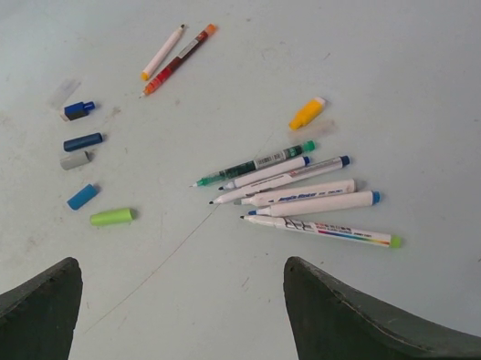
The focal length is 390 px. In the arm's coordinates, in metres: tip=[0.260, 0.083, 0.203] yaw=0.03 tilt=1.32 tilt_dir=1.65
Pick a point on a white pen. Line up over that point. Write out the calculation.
White pen: pixel (339, 187)
Going straight down, the gripper lands at: (230, 338)
Offset right in the image ≈ 0.105 m
Offset up in the image ≈ 0.122 m
Image right, in the arm's axes = (cos(yaw), sin(yaw)) = (cos(0.03), sin(0.03)) = (1.000, 0.030)
Image up, in the arm's axes = (-sin(yaw), cos(yaw)) = (-0.030, 1.000)
Move = offset right × image right + offset up × image up = 0.105 × (1.000, 0.030) + 0.122 × (-0.030, 1.000) = (0.101, 0.125) m
Target = tip + move = (0.260, 0.083) + (0.101, 0.125) = (0.361, 0.208) m
Distance to move = √(0.101² + 0.125²) = 0.161 m
Lined up before moving (within 0.02 m)? 0.161 ≥ 0.02, so no
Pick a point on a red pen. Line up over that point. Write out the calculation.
Red pen: pixel (192, 47)
Going straight down, the gripper lands at: (230, 338)
Offset right in the image ≈ -0.024 m
Offset up in the image ≈ 0.317 m
Image right, in the arm's axes = (cos(yaw), sin(yaw)) = (cos(0.03), sin(0.03)) = (1.000, 0.030)
Image up, in the arm's axes = (-sin(yaw), cos(yaw)) = (-0.030, 1.000)
Move = offset right × image right + offset up × image up = -0.024 × (1.000, 0.030) + 0.317 × (-0.030, 1.000) = (-0.034, 0.316) m
Target = tip + move = (0.260, 0.083) + (-0.034, 0.316) = (0.226, 0.399) m
Distance to move = √((-0.034)² + 0.316²) = 0.318 m
Lined up before moving (within 0.02 m)? 0.318 ≥ 0.02, so no
